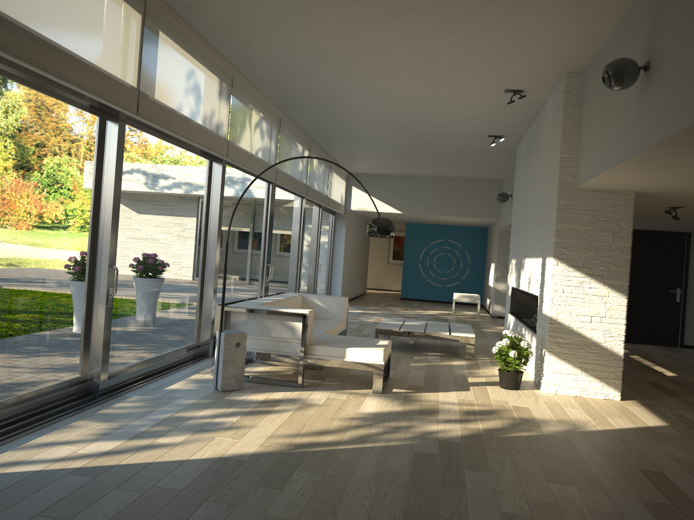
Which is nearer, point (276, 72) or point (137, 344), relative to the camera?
point (137, 344)

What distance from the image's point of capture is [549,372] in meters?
5.68

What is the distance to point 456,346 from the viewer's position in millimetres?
8424

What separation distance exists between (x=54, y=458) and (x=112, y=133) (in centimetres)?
234

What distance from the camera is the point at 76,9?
3.66m

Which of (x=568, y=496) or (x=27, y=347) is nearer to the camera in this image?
(x=568, y=496)

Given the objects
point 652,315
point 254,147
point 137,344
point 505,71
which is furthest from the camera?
point 652,315

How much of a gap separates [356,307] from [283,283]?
4674 mm

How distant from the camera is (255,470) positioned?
318 cm

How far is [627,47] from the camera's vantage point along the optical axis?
4.23 m

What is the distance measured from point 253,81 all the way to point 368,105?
4.96 ft

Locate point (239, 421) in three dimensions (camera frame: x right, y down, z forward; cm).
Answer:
(-73, 114, 406)

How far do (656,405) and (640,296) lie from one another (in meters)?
5.30

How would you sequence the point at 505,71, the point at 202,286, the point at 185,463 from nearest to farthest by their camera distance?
the point at 185,463, the point at 505,71, the point at 202,286

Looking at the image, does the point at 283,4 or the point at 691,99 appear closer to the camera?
the point at 691,99

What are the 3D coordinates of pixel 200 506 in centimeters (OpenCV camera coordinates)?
(-66, 115, 270)

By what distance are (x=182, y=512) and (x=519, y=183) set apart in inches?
284

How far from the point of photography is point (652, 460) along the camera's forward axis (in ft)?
12.6

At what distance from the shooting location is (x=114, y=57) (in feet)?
13.5

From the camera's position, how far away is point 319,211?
1184 cm

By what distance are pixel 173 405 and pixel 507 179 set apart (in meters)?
9.45

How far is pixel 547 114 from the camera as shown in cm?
655

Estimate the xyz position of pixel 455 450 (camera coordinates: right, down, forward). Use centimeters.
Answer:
(68, 124, 376)
